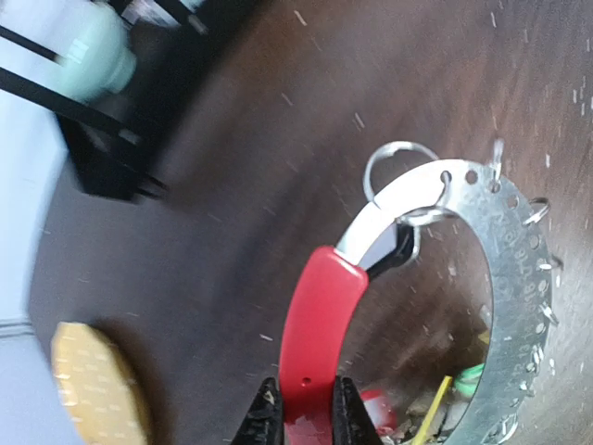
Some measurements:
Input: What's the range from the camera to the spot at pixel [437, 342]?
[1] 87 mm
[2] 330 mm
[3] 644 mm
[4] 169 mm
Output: [4] 169 mm
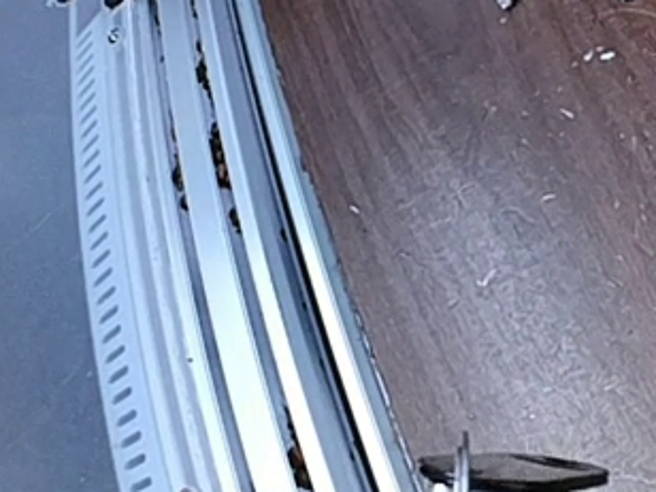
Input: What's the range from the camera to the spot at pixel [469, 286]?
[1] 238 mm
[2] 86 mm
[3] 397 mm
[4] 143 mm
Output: [1] 238 mm
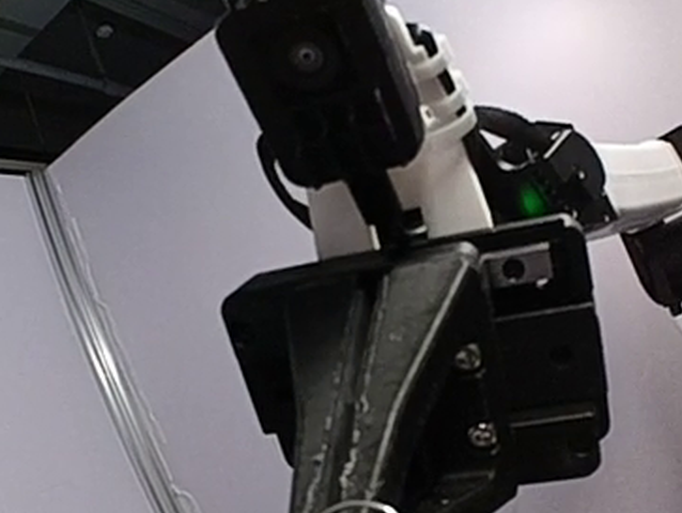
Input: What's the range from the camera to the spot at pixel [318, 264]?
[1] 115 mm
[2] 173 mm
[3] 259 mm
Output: [2] 173 mm
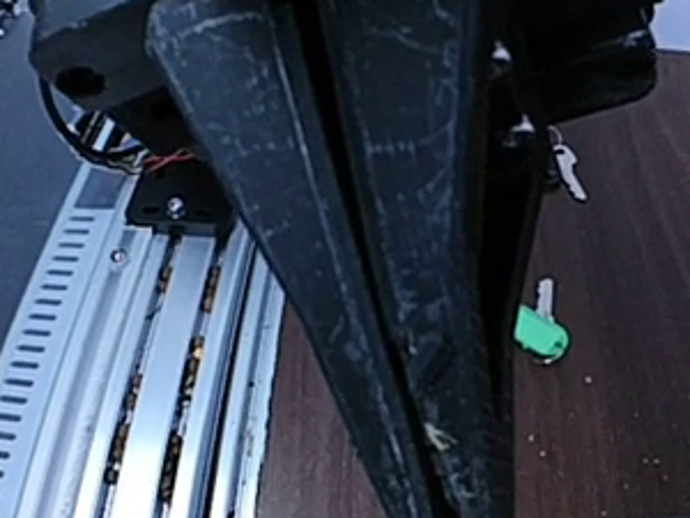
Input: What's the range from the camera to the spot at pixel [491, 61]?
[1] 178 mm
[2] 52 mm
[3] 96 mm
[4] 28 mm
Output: [3] 96 mm
